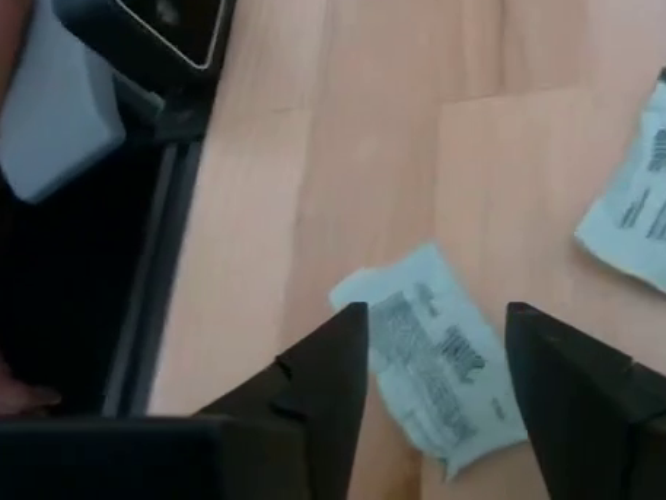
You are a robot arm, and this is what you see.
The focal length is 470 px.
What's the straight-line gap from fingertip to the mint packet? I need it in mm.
21 millimetres
